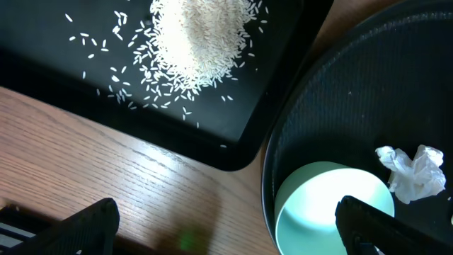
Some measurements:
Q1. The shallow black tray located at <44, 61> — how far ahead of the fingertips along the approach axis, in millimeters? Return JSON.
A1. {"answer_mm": 145}

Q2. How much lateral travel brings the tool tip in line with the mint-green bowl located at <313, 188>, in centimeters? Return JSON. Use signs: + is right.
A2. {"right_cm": 9.8}

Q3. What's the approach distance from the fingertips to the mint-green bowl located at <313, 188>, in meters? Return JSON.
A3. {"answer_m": 0.134}

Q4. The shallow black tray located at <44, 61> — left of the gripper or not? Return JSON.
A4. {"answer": true}

